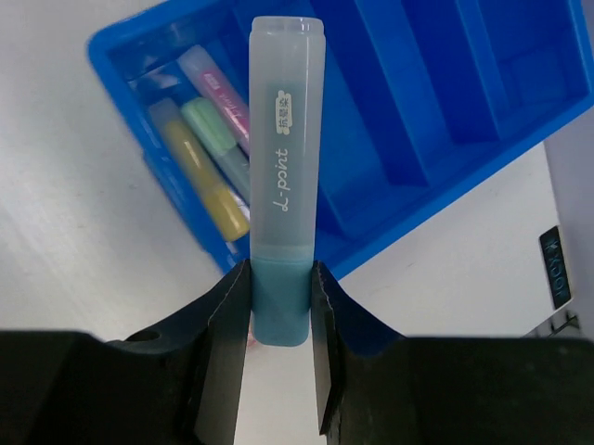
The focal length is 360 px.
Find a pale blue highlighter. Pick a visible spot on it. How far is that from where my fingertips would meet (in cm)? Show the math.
Where the fingertips would meet: pixel (281, 268), depth ≈ 14.9 cm
Pale blue highlighter: pixel (288, 45), depth ≈ 10.9 cm
Ahead = object depth − fingertip depth = 10.9 − 14.9 = -4.0 cm
Right of the fingertips ≈ 0.4 cm
Down from the fingertips ≈ -7.2 cm
Straight-line distance = √(ahead² + right² + down²) = √((-4.0)² + 0.4² + (-7.2)²) = 8.2 cm
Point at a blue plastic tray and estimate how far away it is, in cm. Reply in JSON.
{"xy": [444, 88], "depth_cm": 33.5}
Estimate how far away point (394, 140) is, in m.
0.303
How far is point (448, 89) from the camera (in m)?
0.331
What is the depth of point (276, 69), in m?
0.111
